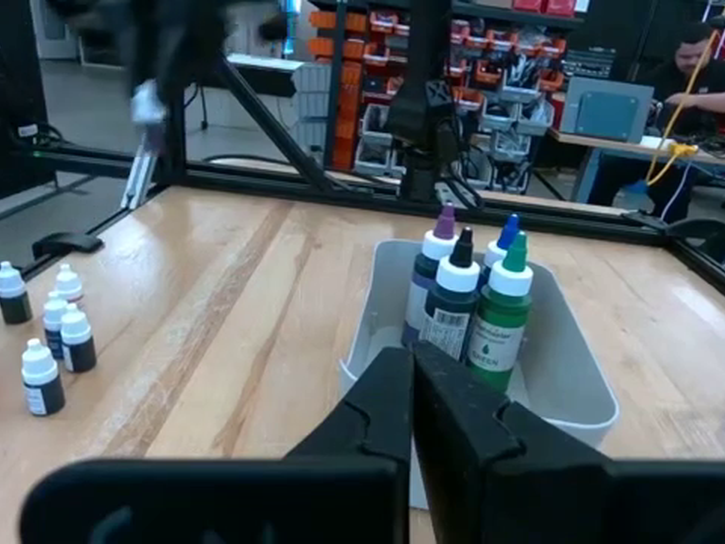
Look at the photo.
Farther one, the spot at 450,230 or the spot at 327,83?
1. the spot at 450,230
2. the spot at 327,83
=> 2
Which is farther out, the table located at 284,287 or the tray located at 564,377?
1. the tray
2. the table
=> 2
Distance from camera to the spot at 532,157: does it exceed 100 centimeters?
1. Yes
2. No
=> 1
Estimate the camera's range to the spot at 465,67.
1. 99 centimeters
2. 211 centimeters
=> 2
